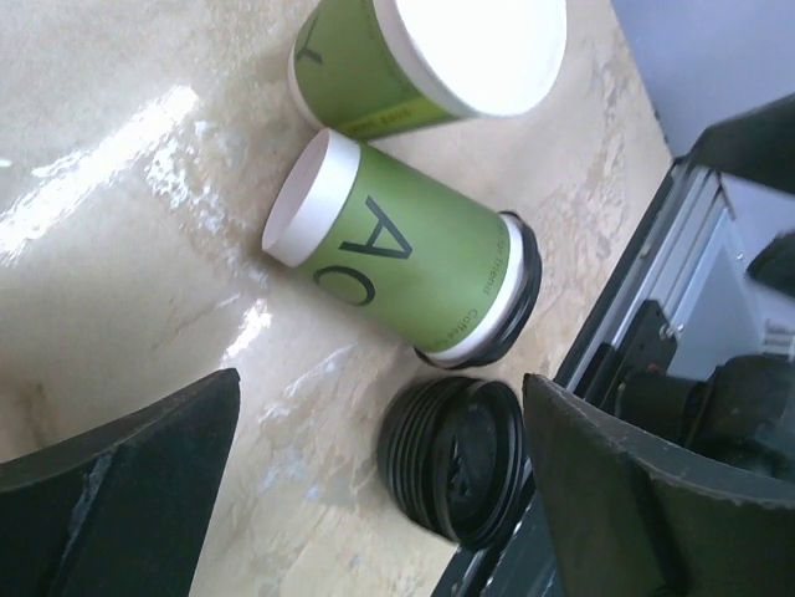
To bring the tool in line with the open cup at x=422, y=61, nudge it right.
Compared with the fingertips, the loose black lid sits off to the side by 3.5 cm to the right.
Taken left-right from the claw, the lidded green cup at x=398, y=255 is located 0.6 cm to the right.
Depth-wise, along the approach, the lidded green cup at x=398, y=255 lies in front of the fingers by 7.0 cm.
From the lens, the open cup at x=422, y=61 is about 15.7 cm away.
